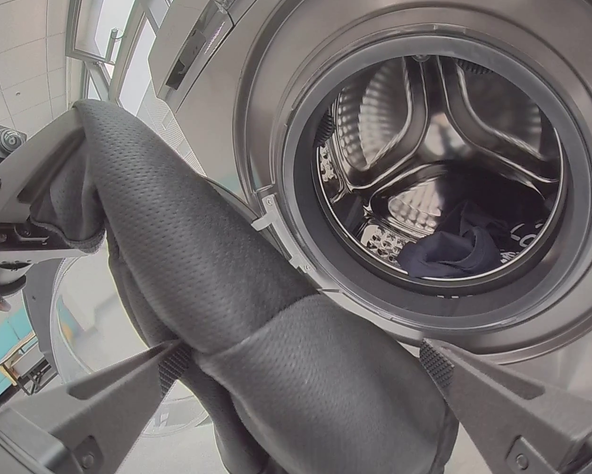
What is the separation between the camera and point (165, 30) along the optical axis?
0.807 feet

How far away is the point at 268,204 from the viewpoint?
13.24 inches

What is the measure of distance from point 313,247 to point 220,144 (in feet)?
0.629

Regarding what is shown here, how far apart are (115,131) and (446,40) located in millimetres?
199

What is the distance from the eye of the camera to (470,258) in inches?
11.48

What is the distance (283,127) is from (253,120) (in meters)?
0.048

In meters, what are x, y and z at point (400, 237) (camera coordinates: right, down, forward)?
(0.244, 0.003, 0.547)

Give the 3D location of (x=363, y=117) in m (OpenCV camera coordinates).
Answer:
(0.144, -0.252, 0.474)

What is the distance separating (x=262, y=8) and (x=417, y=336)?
0.423 metres

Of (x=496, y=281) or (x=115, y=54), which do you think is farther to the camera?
(x=115, y=54)

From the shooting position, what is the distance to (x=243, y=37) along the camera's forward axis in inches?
7.81

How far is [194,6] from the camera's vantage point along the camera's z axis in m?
0.195

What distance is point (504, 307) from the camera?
206 millimetres

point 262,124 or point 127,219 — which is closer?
point 127,219

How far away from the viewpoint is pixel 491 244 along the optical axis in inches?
11.30

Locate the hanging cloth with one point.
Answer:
[260, 328]

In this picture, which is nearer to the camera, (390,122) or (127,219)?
(127,219)

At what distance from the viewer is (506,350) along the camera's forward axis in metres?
0.226
